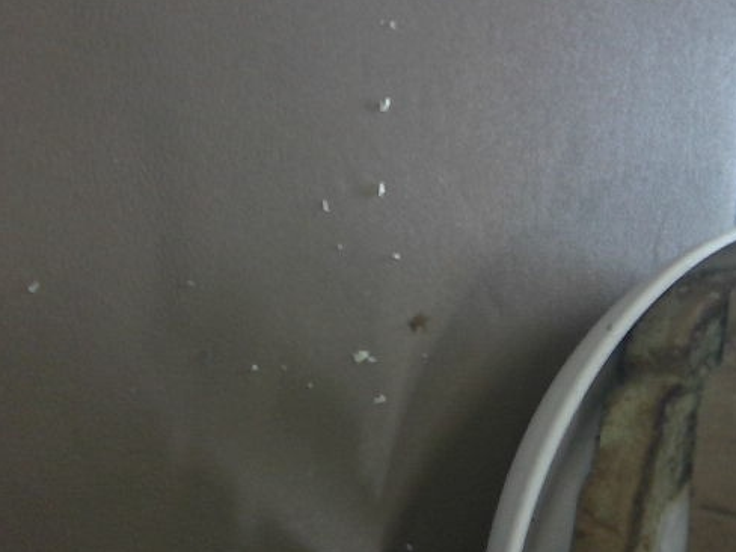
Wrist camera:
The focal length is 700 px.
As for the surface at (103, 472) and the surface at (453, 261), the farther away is the surface at (453, 261).
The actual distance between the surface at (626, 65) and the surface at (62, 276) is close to 14.7 centimetres.
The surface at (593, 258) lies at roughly 18.3 centimetres from the camera.
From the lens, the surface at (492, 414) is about 17.1 centimetres away.
